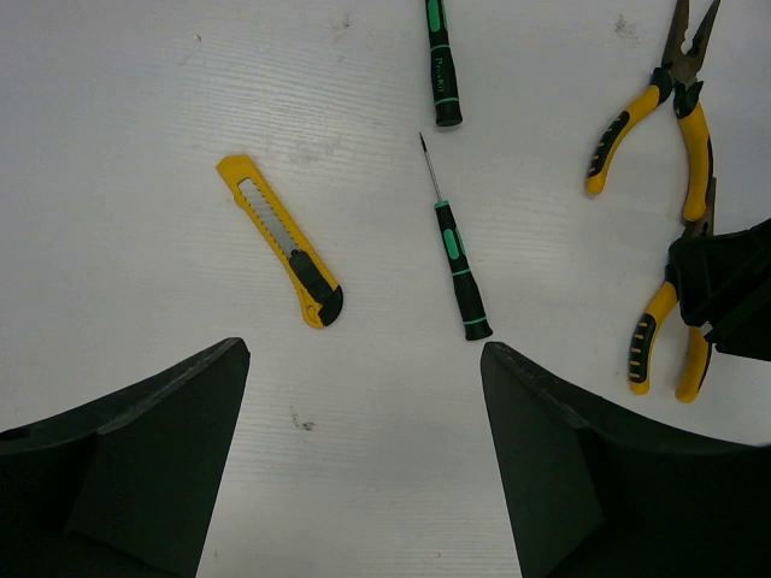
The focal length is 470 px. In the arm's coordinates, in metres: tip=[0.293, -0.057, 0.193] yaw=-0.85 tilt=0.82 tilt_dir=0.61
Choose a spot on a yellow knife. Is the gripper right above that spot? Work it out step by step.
Yellow knife: pixel (281, 241)
Going straight down, the gripper lands at: (342, 303)
Offset right in the picture ≈ -0.041 m
Offset up in the picture ≈ 0.041 m
Picture right, in the arm's axes = (cos(yaw), sin(yaw)) = (cos(-0.85), sin(-0.85)) = (0.660, -0.751)
Picture up, in the arm's axes = (-sin(yaw), cos(yaw)) = (0.751, 0.660)
Move = offset right · picture right + offset up · picture up = -0.041 · (0.660, -0.751) + 0.041 · (0.751, 0.660) = (0.004, 0.058) m
Target = tip + move = (0.293, -0.057) + (0.004, 0.058) = (0.297, 0.001) m
Distance to move = √(0.004² + 0.058²) = 0.058 m
Lined up (within 0.02 m)? 0.058 ≥ 0.02, so no
